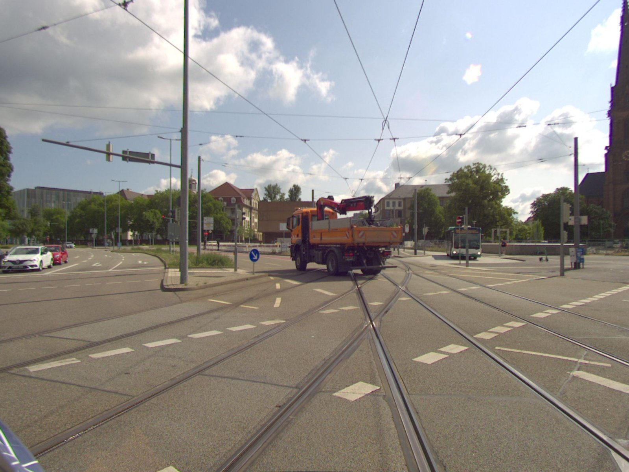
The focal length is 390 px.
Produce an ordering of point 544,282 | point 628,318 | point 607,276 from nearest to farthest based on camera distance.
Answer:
point 628,318 → point 544,282 → point 607,276

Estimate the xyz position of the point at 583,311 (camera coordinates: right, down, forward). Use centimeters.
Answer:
(602, 164, 887)

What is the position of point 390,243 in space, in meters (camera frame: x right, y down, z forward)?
(3.15, 0.32, 16.28)

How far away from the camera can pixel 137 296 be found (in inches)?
432

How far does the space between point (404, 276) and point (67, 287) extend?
45.4 ft

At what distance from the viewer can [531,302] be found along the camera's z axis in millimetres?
10084

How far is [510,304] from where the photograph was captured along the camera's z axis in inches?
383

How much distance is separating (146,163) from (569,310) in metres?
18.4

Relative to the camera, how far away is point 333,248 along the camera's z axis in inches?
715

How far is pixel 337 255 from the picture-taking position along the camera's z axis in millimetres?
17256

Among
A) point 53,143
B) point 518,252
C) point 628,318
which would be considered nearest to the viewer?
point 628,318

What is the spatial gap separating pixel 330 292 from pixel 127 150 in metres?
13.4

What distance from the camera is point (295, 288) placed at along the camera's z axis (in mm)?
12854

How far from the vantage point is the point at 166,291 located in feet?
38.8

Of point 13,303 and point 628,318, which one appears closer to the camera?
point 628,318

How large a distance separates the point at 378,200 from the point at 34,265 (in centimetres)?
1949

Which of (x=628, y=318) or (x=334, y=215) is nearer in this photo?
(x=628, y=318)

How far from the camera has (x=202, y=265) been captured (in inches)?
914

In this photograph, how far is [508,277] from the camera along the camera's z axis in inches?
685

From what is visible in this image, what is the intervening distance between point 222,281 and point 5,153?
2034 inches

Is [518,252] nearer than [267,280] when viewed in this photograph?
No

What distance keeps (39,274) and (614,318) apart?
23.6 metres

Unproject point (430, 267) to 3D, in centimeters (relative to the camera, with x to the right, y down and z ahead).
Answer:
(749, 199, 2540)
